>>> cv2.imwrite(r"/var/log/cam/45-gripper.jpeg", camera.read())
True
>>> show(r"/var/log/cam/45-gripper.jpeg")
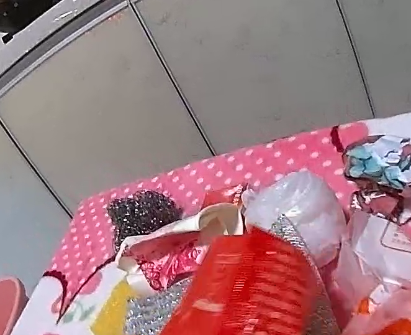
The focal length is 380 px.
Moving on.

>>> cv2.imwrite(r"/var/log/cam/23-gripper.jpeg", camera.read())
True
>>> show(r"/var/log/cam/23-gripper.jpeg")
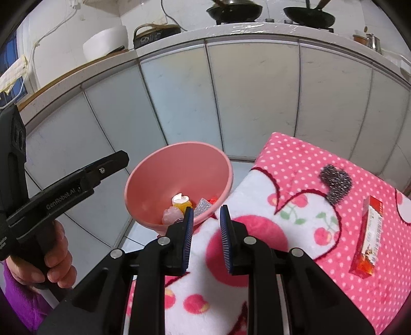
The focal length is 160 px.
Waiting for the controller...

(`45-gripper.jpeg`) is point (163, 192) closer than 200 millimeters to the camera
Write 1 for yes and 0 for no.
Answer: 0
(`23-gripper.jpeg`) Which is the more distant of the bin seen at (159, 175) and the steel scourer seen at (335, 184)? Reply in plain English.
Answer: The bin is more distant.
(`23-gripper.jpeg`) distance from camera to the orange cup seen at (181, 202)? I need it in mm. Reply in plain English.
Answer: The depth is 438 millimeters.
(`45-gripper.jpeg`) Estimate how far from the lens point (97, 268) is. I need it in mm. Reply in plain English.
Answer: I'd estimate 365 millimeters.
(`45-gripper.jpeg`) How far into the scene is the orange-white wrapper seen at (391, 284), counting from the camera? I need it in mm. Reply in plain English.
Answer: I'd say 151 millimeters.
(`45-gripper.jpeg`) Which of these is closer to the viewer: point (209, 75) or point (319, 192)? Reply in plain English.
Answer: point (319, 192)
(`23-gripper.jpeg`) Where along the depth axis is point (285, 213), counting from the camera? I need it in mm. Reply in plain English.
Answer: I'd estimate 214 millimeters.
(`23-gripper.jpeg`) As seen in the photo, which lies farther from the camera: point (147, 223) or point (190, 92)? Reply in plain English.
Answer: Point (190, 92) is farther.
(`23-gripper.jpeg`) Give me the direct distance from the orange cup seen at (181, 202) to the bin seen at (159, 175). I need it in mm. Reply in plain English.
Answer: roughly 102 millimeters
